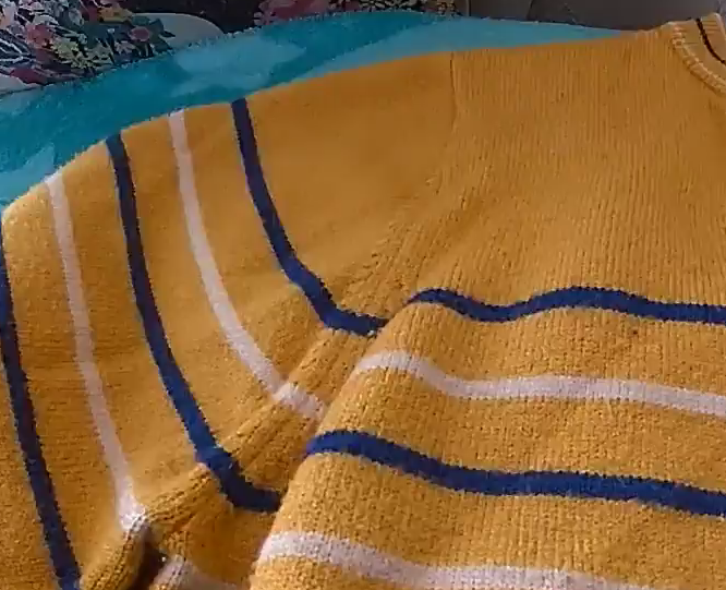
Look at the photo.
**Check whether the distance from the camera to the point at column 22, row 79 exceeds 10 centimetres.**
yes

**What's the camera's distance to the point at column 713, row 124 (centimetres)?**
17.9 centimetres

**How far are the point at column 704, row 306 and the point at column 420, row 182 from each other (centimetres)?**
8.3 centimetres

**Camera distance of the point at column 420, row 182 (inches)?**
7.1 inches

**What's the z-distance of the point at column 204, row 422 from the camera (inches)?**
5.3 inches

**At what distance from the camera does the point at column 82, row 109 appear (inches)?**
11.4 inches

